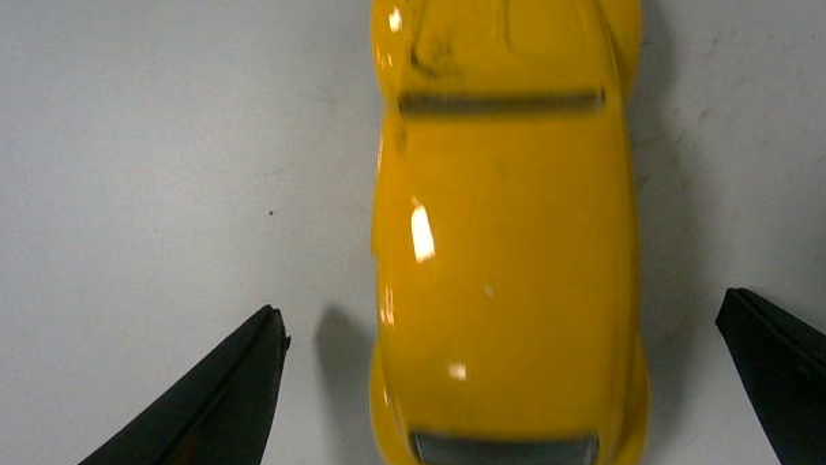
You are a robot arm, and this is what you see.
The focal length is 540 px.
the toy at <510, 374> observed depth	7.5 centimeters
